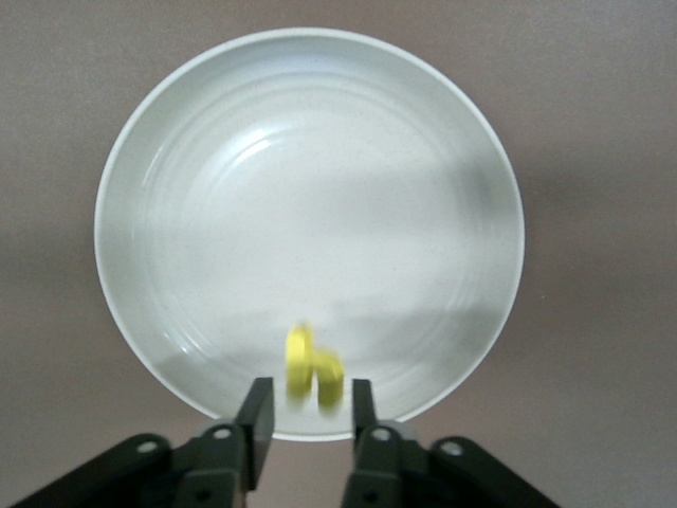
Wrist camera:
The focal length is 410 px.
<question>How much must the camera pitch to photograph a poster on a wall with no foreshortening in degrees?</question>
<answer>74 deg</answer>
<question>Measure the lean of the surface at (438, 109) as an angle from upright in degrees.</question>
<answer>54 deg</answer>
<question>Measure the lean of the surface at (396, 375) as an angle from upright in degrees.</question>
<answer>64 deg</answer>
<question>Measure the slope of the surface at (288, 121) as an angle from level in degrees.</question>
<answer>9 deg</answer>
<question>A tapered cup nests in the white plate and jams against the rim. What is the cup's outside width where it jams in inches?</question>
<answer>8 inches</answer>
